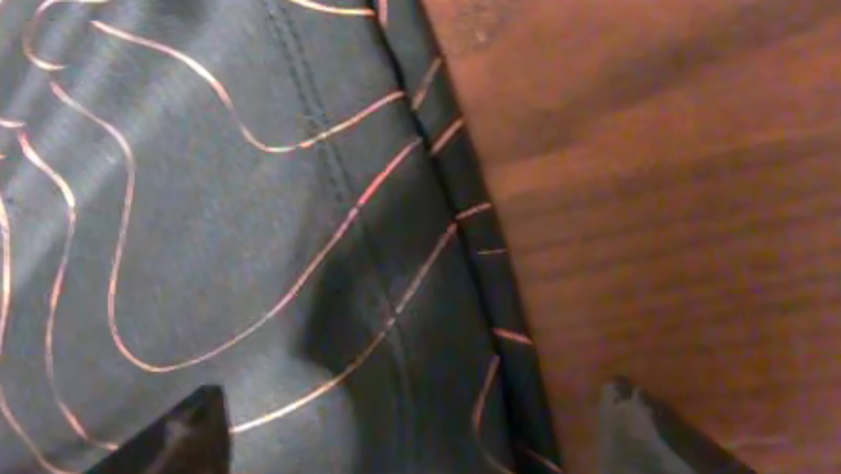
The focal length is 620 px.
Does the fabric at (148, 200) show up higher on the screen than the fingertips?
Yes
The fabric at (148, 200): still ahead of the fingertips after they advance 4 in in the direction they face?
No
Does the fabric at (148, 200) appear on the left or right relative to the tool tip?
Left
